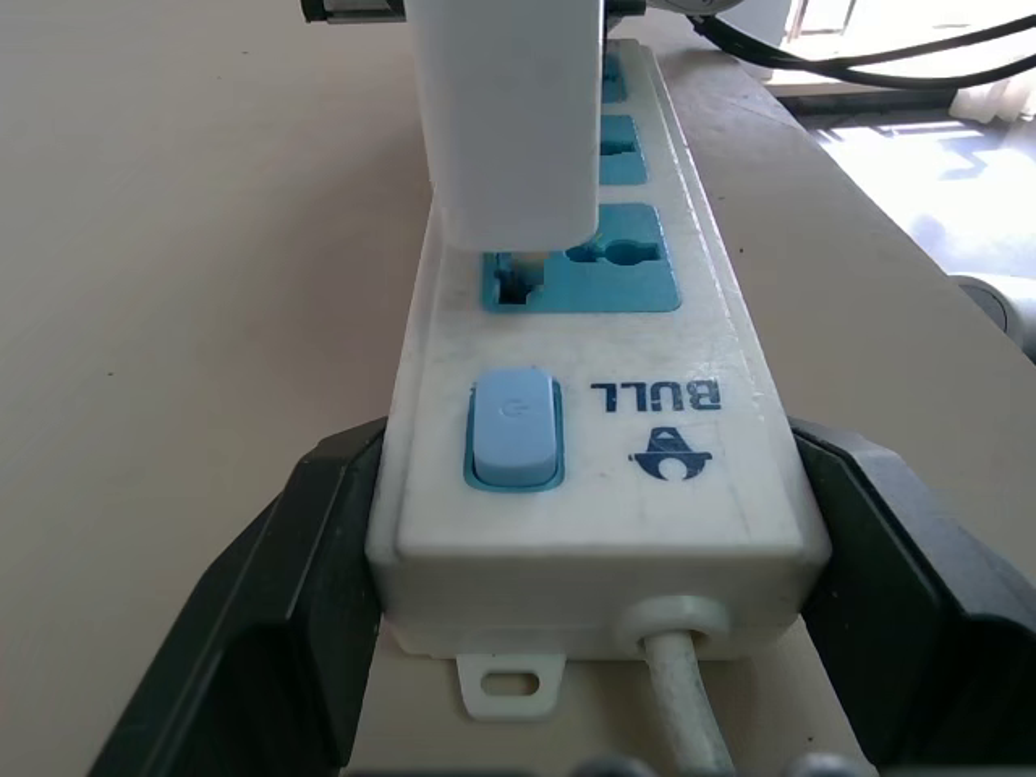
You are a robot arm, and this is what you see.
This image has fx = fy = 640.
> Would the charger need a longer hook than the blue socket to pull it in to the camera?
No.
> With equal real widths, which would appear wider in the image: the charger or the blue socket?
The charger.
